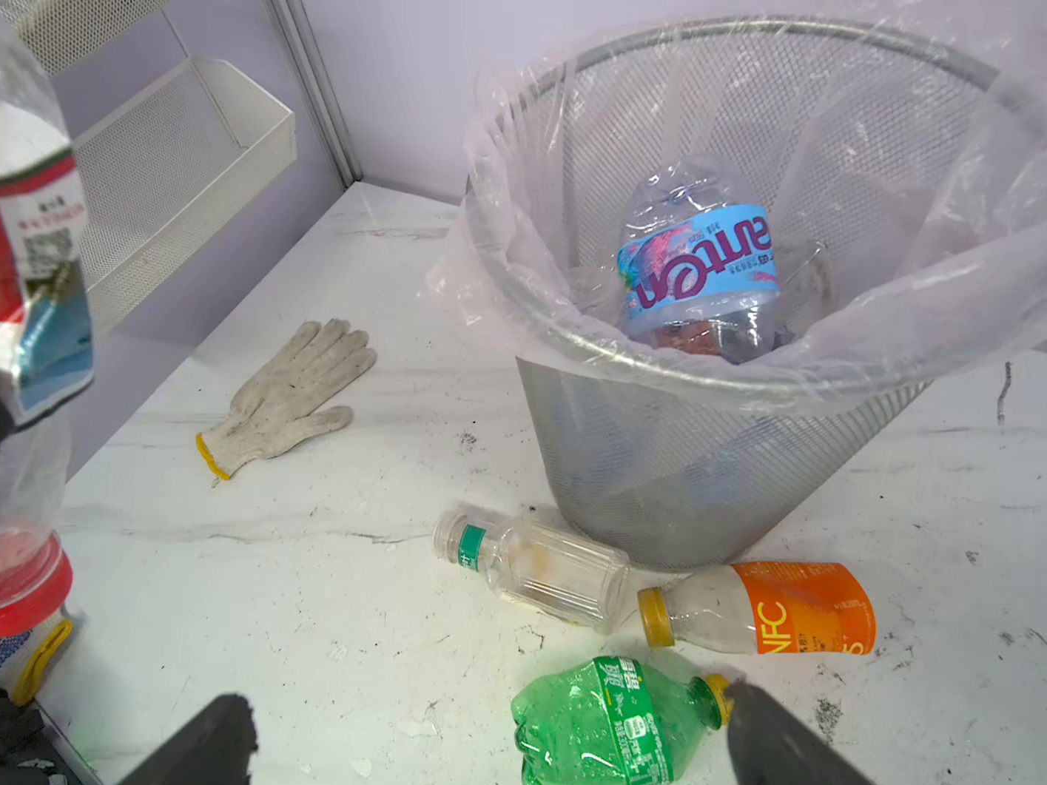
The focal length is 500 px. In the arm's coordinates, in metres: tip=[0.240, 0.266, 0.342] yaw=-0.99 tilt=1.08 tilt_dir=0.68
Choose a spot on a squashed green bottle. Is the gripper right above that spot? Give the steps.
Squashed green bottle: at (611, 726)
Spot straight below the gripper: (563, 770)
Offset right in the picture ≈ 0.034 m
Offset up in the picture ≈ 0.023 m
Picture right, in the arm's axes = (cos(yaw), sin(yaw)) = (cos(-0.99), sin(-0.99)) = (0.549, -0.836)
Picture up, in the arm's axes = (-sin(yaw), cos(yaw)) = (0.836, 0.549)
Move = offset right × picture right + offset up × picture up = 0.034 × (0.549, -0.836) + 0.023 × (0.836, 0.549) = (0.038, -0.016) m
Target = tip + move = (0.240, 0.266) + (0.038, -0.016) = (0.278, 0.250) m
Length of the move = √(0.038² + (-0.016)²) = 0.041 m
Lined up (within 0.02 m)? 0.041 ≥ 0.02, so no
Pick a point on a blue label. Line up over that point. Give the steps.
Blue label: at (709, 257)
Spot straight below the gripper: (563, 770)
Offset right in the picture ≈ 0.118 m
Offset up in the picture ≈ 0.227 m
Picture right, in the arm's axes = (cos(yaw), sin(yaw)) = (cos(-0.99), sin(-0.99)) = (0.549, -0.836)
Picture up, in the arm's axes = (-sin(yaw), cos(yaw)) = (0.836, 0.549)
Move = offset right × picture right + offset up × picture up = 0.118 × (0.549, -0.836) + 0.227 × (0.836, 0.549) = (0.255, 0.026) m
Target = tip + move = (0.240, 0.266) + (0.255, 0.026) = (0.495, 0.292) m
Length of the move = √(0.255² + 0.026²) = 0.256 m
Lined up before moving (within 0.02 m)? 0.256 ≥ 0.02, so no
